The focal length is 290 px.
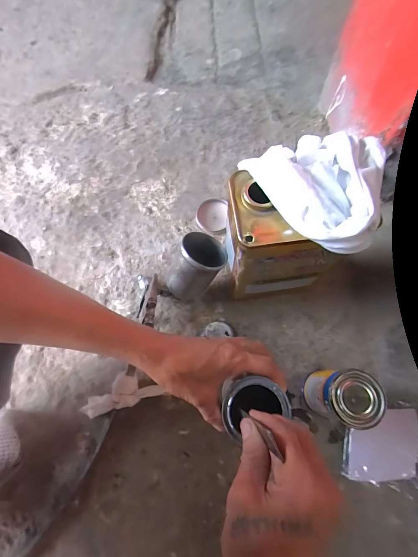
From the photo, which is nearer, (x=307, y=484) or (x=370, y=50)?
(x=307, y=484)

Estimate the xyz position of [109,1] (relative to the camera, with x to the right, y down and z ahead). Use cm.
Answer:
(-29.1, -80.9, 86.1)

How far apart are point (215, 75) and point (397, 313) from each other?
0.740 meters

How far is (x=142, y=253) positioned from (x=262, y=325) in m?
0.282

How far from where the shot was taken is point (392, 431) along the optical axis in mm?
465

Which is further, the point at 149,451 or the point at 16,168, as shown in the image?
the point at 16,168

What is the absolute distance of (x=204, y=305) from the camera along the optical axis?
1.875ft

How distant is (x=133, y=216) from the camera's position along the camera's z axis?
0.638m

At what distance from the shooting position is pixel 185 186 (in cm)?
65.7

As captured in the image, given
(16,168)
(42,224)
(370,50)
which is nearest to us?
(370,50)

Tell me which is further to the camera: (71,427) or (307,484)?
(71,427)

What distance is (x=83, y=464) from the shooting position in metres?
0.482

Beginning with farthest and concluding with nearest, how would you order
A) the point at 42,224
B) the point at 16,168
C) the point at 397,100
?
the point at 16,168 > the point at 42,224 > the point at 397,100

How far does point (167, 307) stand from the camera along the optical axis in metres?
0.569

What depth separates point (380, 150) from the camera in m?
0.330

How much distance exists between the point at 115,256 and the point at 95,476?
1.282 ft

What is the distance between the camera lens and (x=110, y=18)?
840 mm

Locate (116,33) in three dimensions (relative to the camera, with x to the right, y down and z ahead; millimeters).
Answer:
(-259, -690, 828)

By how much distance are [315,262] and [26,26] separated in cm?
107.7

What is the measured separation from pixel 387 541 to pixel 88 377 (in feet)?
1.768

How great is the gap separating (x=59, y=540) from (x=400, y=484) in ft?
1.739

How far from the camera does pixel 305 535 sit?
186 mm

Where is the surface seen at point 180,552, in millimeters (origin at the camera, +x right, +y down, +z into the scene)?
(-43, 411, 442)
